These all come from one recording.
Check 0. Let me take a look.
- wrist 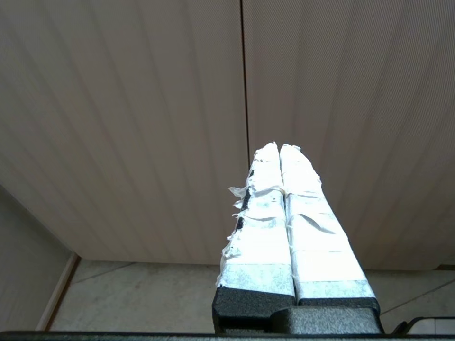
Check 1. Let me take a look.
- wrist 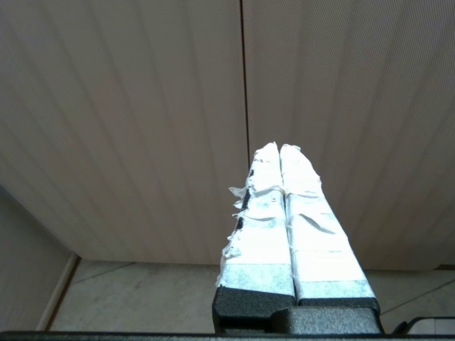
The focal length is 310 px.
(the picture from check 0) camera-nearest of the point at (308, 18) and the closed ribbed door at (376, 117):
The point at (308, 18).
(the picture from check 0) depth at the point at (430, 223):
51.8 cm.
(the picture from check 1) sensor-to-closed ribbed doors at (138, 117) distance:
40.1 cm.
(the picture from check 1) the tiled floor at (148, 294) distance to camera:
76.0 cm.
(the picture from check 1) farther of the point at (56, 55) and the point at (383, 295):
The point at (383, 295).
